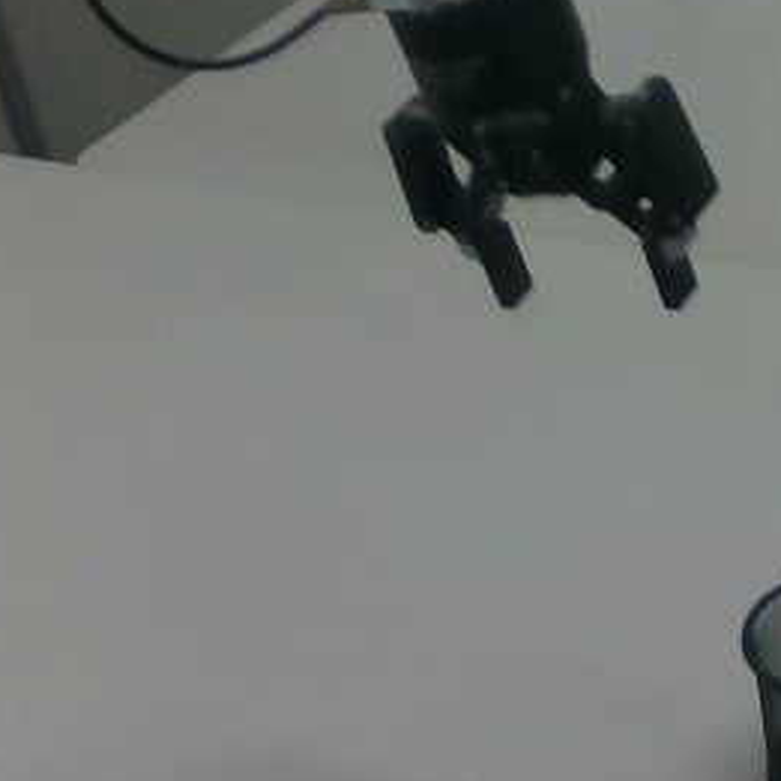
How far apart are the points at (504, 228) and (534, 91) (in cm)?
11.6
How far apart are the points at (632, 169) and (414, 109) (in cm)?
10.8
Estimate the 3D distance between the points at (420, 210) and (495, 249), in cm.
3.9
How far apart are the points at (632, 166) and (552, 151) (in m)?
0.038
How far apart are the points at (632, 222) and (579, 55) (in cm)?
7.5
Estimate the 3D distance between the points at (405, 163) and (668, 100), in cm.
13.6
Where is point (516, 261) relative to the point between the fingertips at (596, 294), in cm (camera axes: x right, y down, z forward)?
-3.8, -1.6, 1.9
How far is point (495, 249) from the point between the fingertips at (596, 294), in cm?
5.2
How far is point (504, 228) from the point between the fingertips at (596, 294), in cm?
5.4
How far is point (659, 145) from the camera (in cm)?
74.5
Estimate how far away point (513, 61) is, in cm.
73.2
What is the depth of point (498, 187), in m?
0.803
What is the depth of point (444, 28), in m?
0.724
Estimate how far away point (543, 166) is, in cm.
76.9
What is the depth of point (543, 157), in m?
0.766
